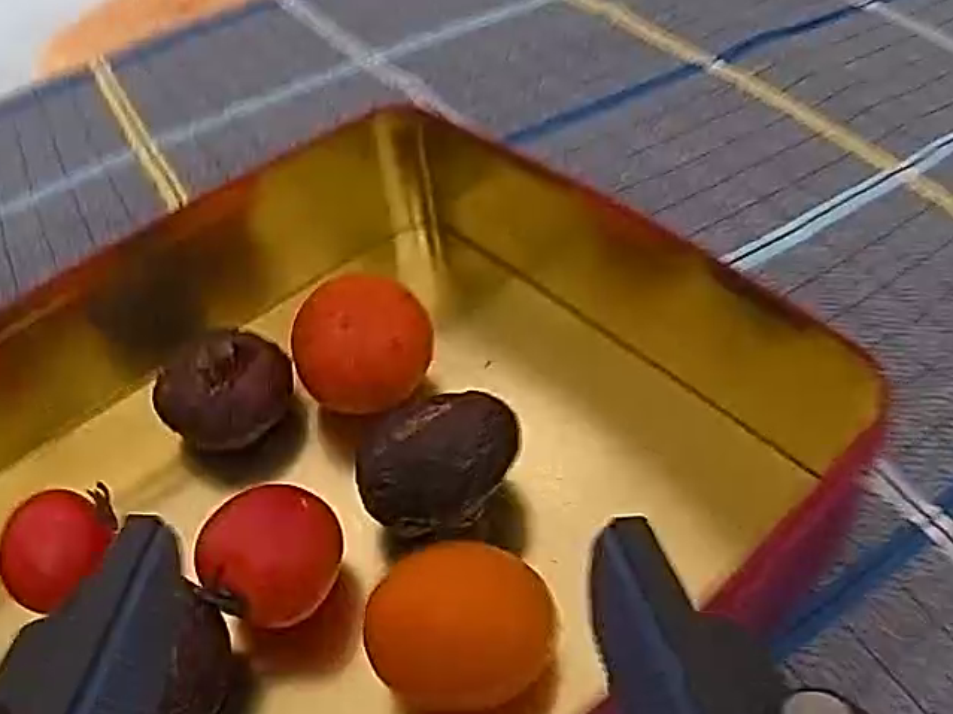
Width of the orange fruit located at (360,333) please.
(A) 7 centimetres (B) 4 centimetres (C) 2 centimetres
B
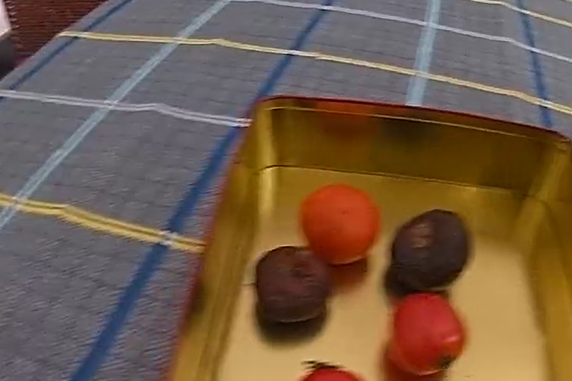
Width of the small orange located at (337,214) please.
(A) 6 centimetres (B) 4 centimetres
B
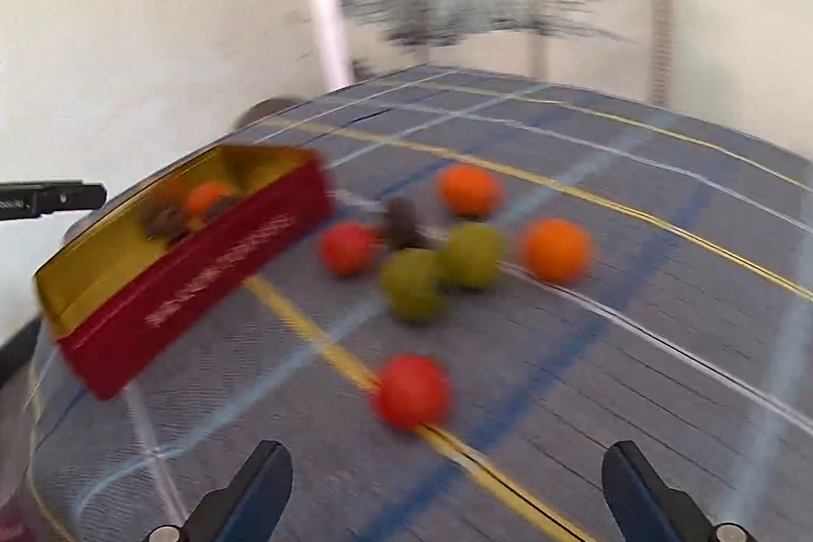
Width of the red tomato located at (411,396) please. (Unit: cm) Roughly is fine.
3 centimetres
